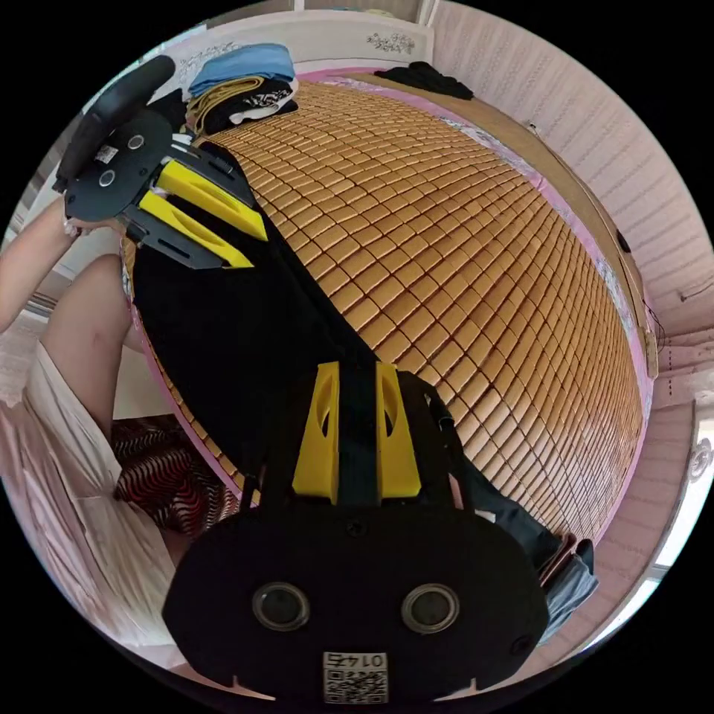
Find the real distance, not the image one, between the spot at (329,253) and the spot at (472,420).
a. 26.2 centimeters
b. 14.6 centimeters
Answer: a. 26.2 centimeters
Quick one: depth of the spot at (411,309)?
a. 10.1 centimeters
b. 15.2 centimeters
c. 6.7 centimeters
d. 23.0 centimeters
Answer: d. 23.0 centimeters
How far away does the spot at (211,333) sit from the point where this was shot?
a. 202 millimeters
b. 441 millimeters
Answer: a. 202 millimeters
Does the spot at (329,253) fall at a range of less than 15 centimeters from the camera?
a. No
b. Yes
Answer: a. No
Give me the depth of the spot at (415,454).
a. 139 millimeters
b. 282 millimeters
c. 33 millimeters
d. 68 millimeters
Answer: d. 68 millimeters
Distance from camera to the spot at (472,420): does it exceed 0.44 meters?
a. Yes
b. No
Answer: b. No
